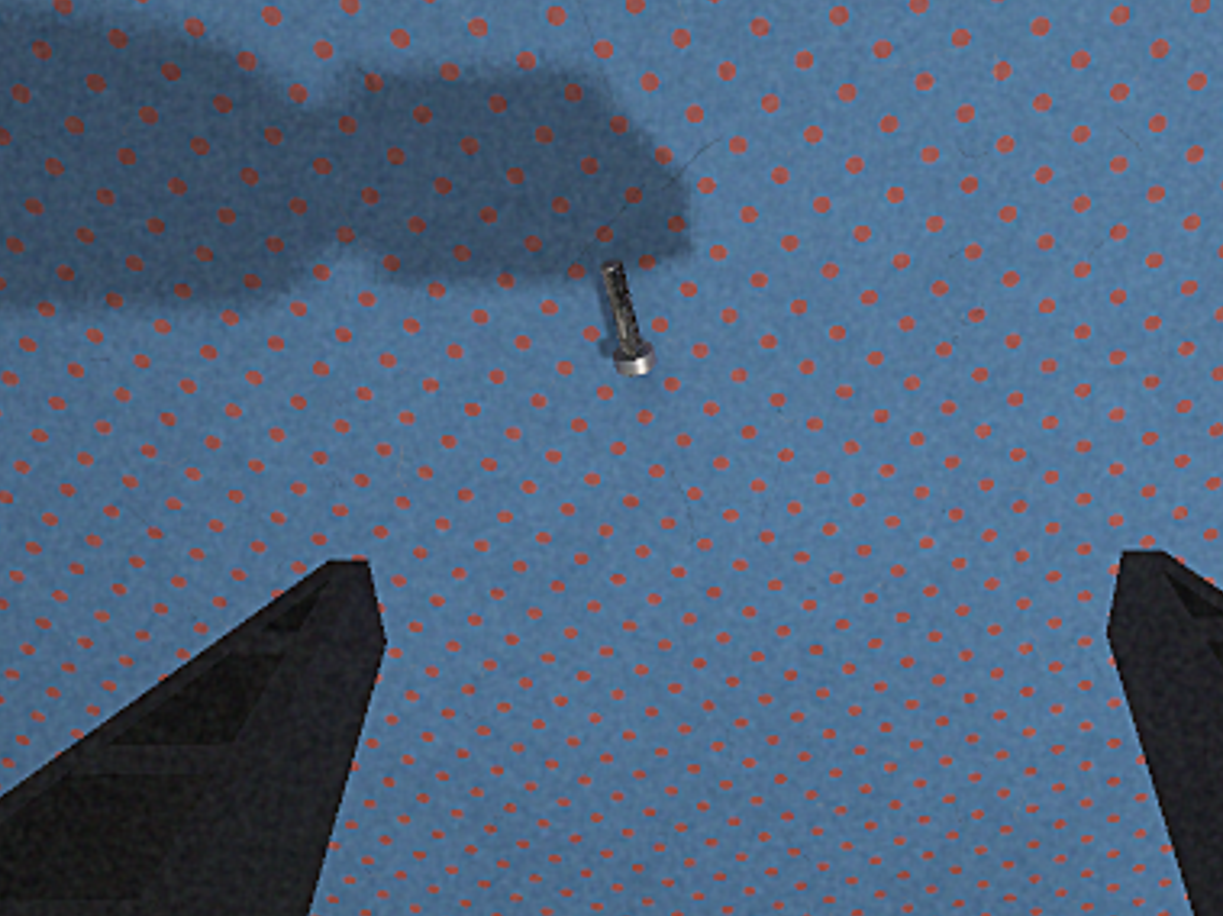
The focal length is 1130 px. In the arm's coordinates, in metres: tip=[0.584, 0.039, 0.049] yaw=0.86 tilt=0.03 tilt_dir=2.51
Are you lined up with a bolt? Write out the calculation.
Bolt: at (627, 327)
Spot straight below the gripper: (744, 274)
Offset right in the image ≈ -0.021 m
Offset up in the image ≈ -0.008 m
Image right, in the arm's axes = (cos(yaw), sin(yaw)) = (cos(0.86), sin(0.86)) = (0.652, 0.758)
Image up, in the arm's axes = (-sin(yaw), cos(yaw)) = (-0.758, 0.652)
Move = offset right · image right + offset up · image up = -0.021 · (0.652, 0.758) + (-0.008) · (-0.758, 0.652) = (-0.008, -0.021) m
New position = tip + move = (0.584, 0.039) + (-0.008, -0.021) = (0.576, 0.018) m
Distance to move = √((-0.008)² + (-0.021)²) = 0.022 m
Lined up (within 0.02 m)? 0.022 ≥ 0.02, so no
